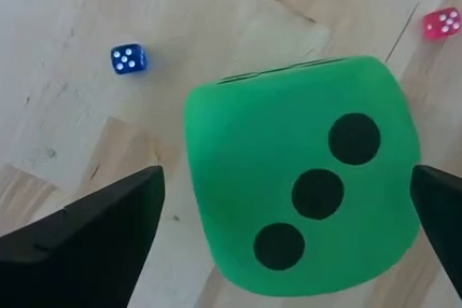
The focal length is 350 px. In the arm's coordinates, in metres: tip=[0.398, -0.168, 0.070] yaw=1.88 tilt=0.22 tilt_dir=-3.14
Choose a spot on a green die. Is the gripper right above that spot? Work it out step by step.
Green die: at (302, 139)
Where the gripper would land: (289, 176)
Error right in the picture ≈ 0.005 m
Error up in the picture ≈ 0.012 m
Picture right, in the arm's axes = (cos(yaw), sin(yaw)) = (cos(1.88), sin(1.88)) = (-0.304, 0.953)
Picture up, in the arm's axes = (-sin(yaw), cos(yaw)) = (-0.953, -0.304)
Move = error right × picture right + error up × picture up = 0.005 × (-0.304, 0.953) + 0.012 × (-0.953, -0.304) = (-0.013, 0.001) m
Goal = tip + move = (0.398, -0.168) + (-0.013, 0.001) = (0.385, -0.167) m
Length of the move = √((-0.013)² + 0.001²) = 0.013 m
Lined up (within 0.02 m)? 0.013 < 0.02, so yes
